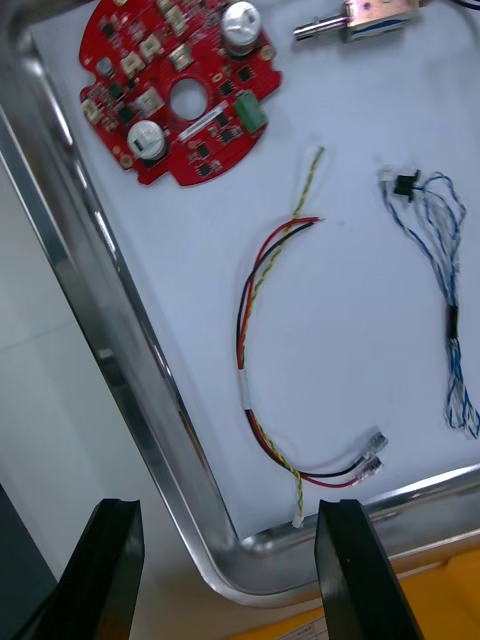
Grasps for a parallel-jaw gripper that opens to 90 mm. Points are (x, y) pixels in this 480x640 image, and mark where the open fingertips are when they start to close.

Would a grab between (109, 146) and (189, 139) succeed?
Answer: Yes

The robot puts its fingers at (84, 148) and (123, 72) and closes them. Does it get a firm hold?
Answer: No

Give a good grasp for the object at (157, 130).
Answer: [[130, 178], [170, 105]]

